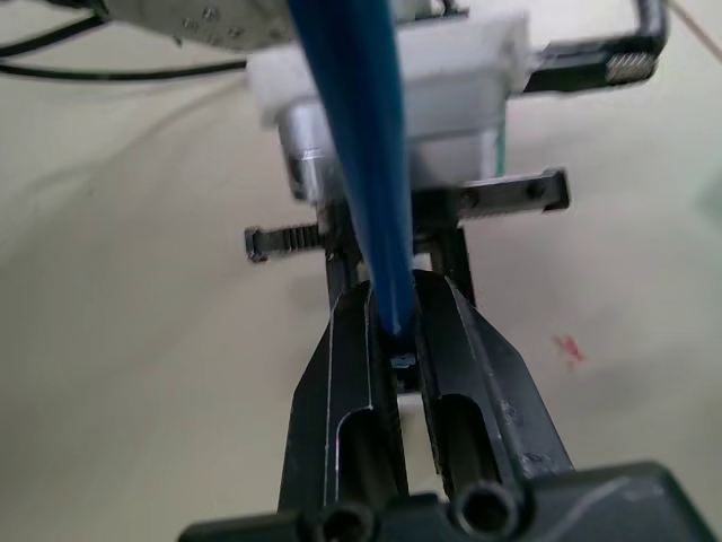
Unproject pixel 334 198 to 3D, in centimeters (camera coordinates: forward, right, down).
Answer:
(9.6, -0.4, -1.6)

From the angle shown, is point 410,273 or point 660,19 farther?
point 660,19

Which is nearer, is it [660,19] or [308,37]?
[308,37]

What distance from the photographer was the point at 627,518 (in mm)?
48

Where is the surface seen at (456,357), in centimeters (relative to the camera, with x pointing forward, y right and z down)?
(6.7, 1.5, 1.3)

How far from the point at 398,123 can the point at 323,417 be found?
0.04 metres

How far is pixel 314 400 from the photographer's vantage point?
68mm

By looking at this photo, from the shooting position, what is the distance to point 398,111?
0.05m

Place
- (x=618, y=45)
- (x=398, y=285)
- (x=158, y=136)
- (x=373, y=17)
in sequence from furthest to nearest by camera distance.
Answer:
(x=158, y=136) > (x=618, y=45) > (x=398, y=285) > (x=373, y=17)

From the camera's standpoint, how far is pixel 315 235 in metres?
0.15

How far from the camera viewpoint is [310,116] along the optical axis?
0.09 metres

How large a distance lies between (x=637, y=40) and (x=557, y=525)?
0.12 meters

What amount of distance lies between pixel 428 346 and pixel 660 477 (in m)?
0.03

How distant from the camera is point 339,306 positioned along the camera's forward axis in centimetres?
8.5

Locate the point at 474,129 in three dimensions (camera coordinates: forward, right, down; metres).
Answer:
(0.091, 0.024, -0.029)

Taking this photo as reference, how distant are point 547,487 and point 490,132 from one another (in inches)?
2.65

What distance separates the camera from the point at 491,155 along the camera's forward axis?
0.10 m

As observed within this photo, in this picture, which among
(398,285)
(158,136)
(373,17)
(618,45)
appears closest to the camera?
(373,17)

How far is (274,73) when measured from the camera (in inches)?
3.59

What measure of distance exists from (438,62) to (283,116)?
0.03m

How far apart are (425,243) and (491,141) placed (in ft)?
0.16

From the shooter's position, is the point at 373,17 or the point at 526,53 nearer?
the point at 373,17

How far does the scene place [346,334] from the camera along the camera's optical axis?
7.6 cm
